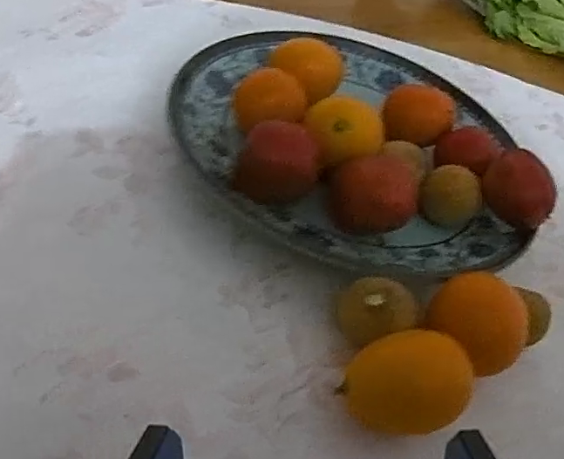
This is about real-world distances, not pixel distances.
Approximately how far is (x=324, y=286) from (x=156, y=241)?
0.062 meters

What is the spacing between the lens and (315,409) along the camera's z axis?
6.08 inches

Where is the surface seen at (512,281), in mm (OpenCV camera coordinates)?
(99, 21, 216)

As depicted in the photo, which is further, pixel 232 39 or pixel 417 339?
pixel 232 39

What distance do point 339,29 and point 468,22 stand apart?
0.568 ft

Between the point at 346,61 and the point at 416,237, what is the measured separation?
5.10 inches

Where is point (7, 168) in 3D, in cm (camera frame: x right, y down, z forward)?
(-11.0, -2.7, 19.5)

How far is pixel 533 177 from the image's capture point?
0.652 ft

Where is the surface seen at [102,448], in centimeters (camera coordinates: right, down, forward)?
(-5.0, 5.8, 13.1)

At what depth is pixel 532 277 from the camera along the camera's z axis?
222mm

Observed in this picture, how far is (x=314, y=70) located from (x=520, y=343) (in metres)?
0.152

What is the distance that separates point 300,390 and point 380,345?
30 mm

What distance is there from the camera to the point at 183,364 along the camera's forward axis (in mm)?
155

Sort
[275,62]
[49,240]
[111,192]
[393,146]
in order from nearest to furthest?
[49,240], [111,192], [393,146], [275,62]

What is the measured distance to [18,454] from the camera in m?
0.123

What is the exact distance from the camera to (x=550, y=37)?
17.94 inches

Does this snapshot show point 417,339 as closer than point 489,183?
Yes

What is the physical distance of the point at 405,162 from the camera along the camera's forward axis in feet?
0.658

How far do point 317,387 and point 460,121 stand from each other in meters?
0.182

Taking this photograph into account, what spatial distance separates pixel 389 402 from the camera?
0.139 meters

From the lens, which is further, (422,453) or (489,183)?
(489,183)

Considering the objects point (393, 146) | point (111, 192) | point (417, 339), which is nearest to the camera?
point (417, 339)

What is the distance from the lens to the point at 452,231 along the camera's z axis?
220 mm
